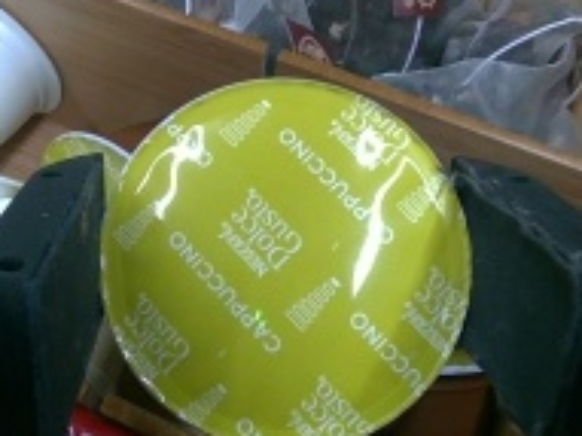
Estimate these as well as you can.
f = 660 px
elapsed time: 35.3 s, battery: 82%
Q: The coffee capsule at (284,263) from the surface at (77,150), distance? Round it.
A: 6 cm
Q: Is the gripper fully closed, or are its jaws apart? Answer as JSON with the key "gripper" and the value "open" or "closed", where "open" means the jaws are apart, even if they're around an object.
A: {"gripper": "open"}
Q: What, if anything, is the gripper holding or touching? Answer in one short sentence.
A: The gripper is holding a coffee capsule between its two jaws.
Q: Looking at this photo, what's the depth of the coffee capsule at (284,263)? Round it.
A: 8 cm
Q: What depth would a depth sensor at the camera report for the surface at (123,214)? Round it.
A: 8 cm
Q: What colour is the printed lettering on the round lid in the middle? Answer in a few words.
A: White.
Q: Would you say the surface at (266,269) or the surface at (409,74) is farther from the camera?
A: the surface at (409,74)
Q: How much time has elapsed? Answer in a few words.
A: 35.3 s
